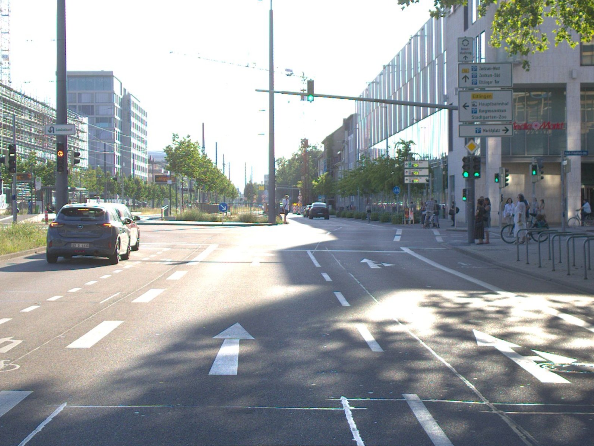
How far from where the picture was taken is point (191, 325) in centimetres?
1605

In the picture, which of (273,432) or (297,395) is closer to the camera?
(273,432)

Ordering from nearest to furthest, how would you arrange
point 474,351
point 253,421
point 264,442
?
point 264,442 → point 253,421 → point 474,351

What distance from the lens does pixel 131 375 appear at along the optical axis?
1136 cm

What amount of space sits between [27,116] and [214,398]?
129ft

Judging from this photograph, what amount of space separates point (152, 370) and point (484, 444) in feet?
14.1

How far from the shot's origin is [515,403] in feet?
33.8

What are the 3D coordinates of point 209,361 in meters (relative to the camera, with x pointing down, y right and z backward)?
(1.34, -0.85, -12.37)

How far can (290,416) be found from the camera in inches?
367

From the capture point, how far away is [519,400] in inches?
412

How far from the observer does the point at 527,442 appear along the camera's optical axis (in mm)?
8554

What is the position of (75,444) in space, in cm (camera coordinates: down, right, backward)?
(142, -143, -821)

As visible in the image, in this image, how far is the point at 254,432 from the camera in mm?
8638

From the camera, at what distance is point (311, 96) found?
157 ft

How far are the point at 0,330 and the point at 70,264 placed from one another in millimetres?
15601

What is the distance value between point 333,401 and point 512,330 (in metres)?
6.92

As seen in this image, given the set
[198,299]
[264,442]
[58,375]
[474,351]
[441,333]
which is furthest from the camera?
[198,299]

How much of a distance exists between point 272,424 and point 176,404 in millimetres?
1015

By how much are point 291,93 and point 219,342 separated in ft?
113

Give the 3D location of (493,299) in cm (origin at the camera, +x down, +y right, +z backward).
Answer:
(130, 335, -2173)

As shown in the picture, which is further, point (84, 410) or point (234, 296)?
point (234, 296)

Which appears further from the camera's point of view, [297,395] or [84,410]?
[297,395]

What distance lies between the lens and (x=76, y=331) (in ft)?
49.8
